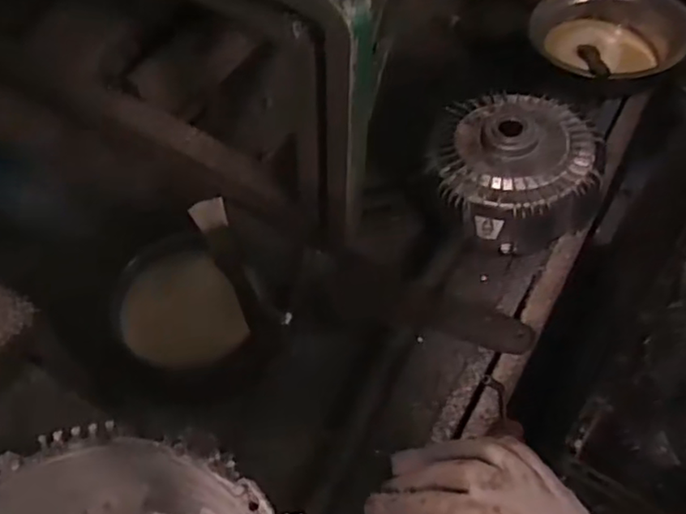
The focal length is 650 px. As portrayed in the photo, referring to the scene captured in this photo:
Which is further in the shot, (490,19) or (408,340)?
(490,19)

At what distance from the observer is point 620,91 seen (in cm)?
79.1

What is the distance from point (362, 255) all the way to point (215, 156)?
195 millimetres

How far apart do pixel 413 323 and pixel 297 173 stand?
20.5cm

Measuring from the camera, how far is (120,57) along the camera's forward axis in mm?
709

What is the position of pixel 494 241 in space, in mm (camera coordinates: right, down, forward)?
(155, -17, 666)

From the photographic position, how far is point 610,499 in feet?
1.788

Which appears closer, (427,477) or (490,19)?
(427,477)

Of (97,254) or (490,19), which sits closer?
(97,254)

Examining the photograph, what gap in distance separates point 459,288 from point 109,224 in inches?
15.22

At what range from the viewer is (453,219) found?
2.165ft

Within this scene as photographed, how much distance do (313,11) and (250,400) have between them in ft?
1.271

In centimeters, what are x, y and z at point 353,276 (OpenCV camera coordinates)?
(1.1, 2.0, 68.8)

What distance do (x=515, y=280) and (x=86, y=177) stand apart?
0.479 metres

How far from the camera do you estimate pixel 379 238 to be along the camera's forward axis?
71.7 centimetres

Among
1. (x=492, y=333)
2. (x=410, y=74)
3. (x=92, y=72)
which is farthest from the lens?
(x=410, y=74)

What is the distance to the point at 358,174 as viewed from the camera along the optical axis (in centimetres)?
53.3

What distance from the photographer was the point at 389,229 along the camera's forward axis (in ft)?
2.365

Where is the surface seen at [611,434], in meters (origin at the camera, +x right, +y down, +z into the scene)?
(0.260, 0.171, 0.637)

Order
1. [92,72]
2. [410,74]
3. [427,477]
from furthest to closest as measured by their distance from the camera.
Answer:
[410,74] → [92,72] → [427,477]

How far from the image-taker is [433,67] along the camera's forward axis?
0.809m

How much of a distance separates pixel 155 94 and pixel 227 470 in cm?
50.5

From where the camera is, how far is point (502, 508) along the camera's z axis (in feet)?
1.001
